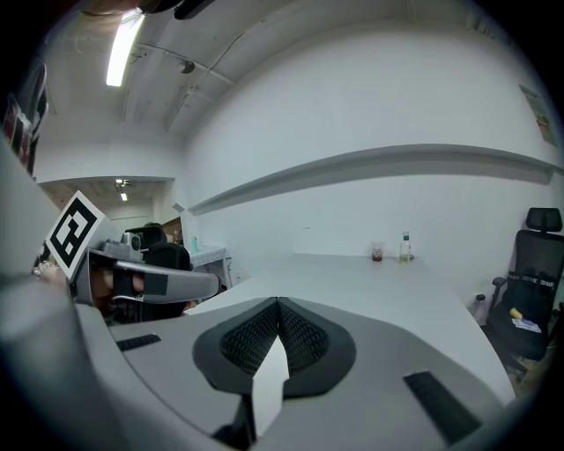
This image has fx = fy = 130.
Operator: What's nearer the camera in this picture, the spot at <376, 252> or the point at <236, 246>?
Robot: the spot at <376, 252>
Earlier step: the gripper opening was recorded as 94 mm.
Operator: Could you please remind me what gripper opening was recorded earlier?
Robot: 94 mm
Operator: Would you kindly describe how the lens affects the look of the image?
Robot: The image has strong wide-angle distortion, with curved lines and dark corners.
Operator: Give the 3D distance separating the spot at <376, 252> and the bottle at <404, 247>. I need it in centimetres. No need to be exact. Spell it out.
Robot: eighteen centimetres
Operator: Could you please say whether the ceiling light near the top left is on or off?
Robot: The ceiling light is on.
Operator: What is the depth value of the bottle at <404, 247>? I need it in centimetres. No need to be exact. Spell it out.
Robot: sixty-three centimetres
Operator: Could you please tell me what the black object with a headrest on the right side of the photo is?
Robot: An office chair
